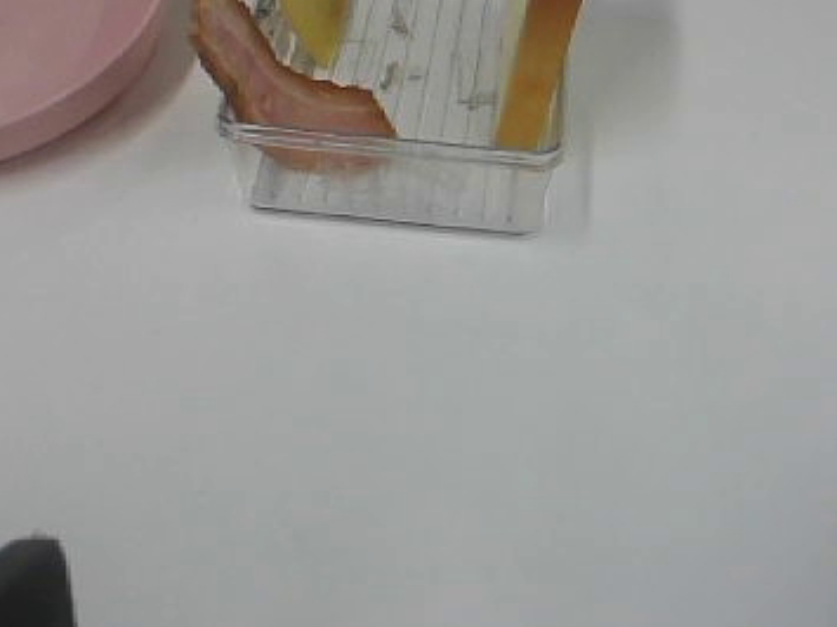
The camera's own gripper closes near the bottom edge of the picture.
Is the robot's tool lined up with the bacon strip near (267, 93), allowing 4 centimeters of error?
No.

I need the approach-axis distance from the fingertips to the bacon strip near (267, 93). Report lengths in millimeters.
366 millimeters along the approach axis.

